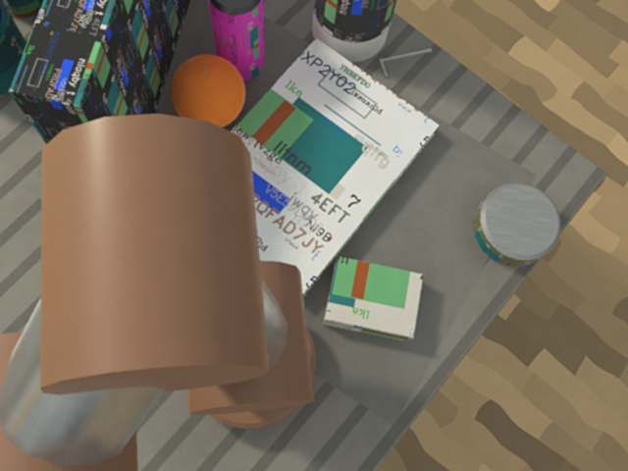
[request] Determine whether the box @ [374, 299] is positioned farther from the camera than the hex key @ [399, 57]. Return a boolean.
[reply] False
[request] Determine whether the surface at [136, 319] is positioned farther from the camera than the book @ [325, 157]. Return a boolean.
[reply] False
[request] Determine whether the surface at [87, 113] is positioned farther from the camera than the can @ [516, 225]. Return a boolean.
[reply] False
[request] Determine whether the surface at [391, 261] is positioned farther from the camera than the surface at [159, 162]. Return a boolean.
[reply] True
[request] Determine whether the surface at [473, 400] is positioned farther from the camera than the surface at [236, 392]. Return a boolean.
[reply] True
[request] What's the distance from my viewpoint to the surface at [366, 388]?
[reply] 693 mm
